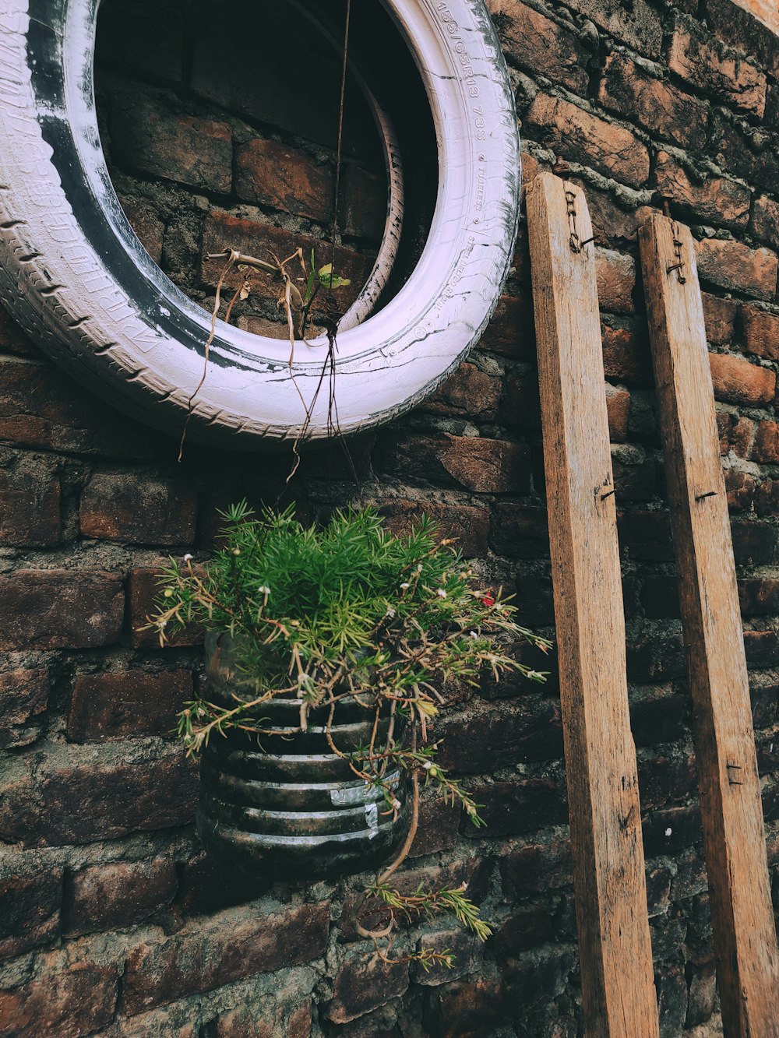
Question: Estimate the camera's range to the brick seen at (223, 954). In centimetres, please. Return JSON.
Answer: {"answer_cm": 94.8}

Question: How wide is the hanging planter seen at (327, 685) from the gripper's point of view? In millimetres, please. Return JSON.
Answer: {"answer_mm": 324}

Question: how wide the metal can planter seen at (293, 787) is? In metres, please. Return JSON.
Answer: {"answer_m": 0.180}

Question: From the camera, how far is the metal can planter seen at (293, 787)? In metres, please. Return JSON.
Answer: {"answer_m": 0.741}

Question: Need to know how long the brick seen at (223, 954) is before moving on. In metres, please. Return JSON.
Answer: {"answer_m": 0.233}

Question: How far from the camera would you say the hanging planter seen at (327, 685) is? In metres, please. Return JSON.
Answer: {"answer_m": 0.704}

